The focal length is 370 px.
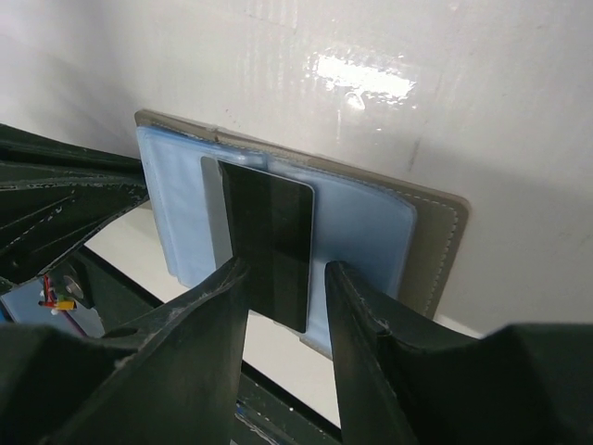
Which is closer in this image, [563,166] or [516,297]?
[563,166]

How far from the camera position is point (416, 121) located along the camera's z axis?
0.109 metres

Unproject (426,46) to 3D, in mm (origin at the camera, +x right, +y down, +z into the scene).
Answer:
(36, -47, 98)

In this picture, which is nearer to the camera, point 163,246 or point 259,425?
point 163,246

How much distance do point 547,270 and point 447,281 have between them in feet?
0.102

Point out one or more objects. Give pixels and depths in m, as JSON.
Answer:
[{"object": "card", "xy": [269, 227], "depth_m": 0.157}, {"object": "holder", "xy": [371, 232], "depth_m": 0.131}]

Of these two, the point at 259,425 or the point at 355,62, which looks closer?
the point at 355,62

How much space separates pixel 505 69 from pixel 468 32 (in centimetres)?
1.3

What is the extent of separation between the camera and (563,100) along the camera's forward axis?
0.287 feet

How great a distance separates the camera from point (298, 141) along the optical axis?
0.137 meters

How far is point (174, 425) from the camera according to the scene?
0.065 metres

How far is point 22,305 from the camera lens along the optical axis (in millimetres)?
634

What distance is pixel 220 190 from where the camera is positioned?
16.0cm

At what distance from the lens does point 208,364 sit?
0.080 metres

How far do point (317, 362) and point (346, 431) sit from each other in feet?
0.345

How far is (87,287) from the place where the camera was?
363 mm

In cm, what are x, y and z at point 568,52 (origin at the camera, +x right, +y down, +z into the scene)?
(6.3, -3.8, 8.3)

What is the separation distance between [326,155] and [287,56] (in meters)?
0.036
